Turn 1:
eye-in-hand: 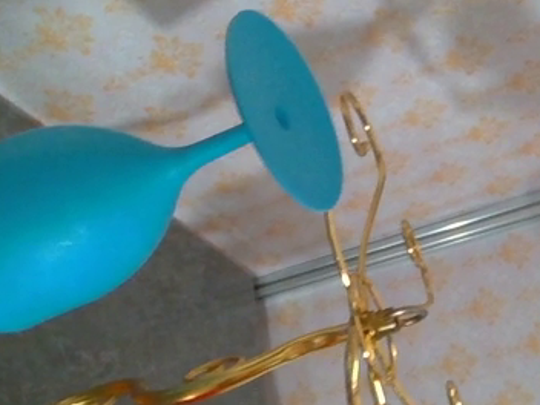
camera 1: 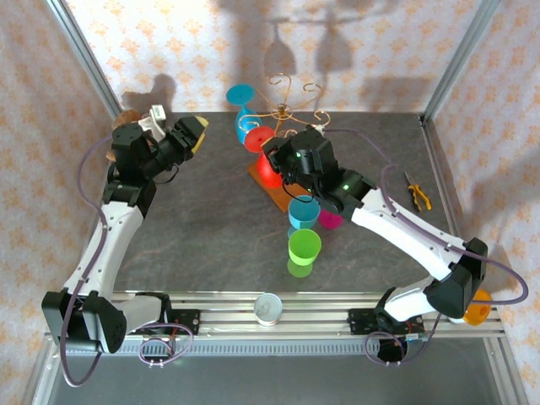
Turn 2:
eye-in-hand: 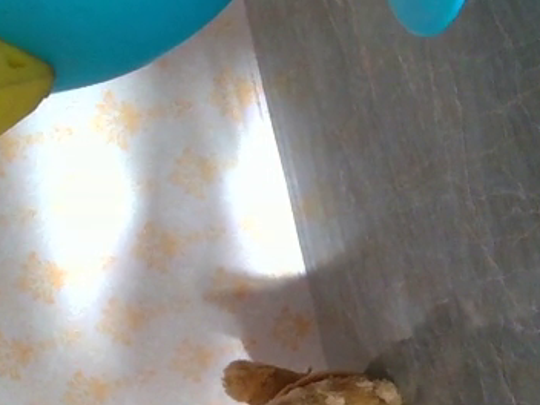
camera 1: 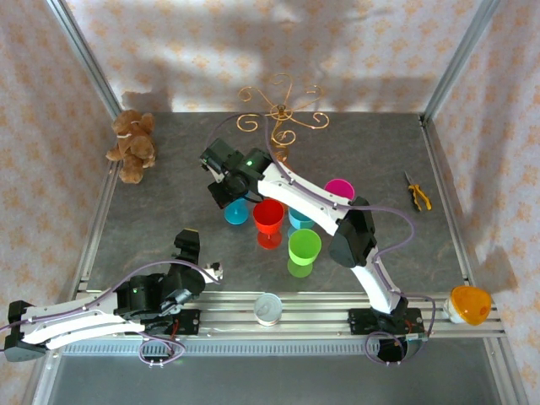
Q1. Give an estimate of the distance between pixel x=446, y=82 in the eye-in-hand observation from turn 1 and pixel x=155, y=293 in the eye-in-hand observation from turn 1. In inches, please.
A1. 15.9

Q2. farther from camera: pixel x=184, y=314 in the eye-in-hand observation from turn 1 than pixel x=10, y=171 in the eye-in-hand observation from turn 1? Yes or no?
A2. Yes

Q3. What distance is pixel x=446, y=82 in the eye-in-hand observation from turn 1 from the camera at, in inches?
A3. 25.5

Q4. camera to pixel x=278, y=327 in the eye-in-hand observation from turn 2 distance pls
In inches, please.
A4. 28.9

